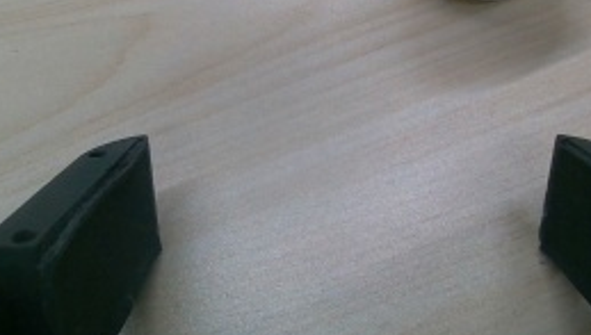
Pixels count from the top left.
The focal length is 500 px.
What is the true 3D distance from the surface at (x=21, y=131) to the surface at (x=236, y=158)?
about 5.3 cm
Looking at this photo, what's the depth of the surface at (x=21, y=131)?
about 12.0 cm
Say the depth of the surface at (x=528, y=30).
about 13.2 cm
